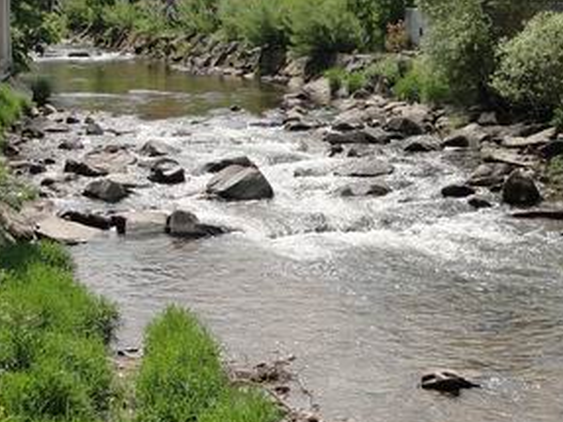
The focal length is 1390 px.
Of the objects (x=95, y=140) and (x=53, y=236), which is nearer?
(x=53, y=236)

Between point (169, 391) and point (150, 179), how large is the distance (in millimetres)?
16236

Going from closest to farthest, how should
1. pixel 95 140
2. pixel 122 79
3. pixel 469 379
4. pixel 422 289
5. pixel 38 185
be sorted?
pixel 469 379 < pixel 422 289 < pixel 38 185 < pixel 95 140 < pixel 122 79

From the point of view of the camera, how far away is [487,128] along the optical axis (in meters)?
34.3

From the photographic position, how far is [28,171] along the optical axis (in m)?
30.4

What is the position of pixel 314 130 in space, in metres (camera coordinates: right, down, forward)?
(0.91, -2.19, 37.94)

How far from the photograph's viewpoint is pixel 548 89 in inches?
1293

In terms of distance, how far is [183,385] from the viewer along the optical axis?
45.8 feet

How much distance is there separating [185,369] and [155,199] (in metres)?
13.4

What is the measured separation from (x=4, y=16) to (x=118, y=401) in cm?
950

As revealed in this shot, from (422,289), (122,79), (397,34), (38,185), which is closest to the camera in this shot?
(422,289)

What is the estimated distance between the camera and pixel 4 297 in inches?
628

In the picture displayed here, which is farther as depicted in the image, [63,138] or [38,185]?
[63,138]

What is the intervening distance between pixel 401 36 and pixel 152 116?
9601 mm

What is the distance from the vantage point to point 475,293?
1991 cm

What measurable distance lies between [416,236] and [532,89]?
10.5m

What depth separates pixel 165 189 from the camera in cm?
2866

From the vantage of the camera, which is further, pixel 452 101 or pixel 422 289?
pixel 452 101

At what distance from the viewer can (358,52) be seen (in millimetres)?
48862

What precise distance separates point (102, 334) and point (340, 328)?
310 centimetres

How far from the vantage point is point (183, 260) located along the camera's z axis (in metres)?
22.0

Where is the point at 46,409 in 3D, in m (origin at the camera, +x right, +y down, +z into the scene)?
(-2.12, 1.79, 12.82)

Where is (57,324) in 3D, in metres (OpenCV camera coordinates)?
(-2.50, 1.28, 15.90)
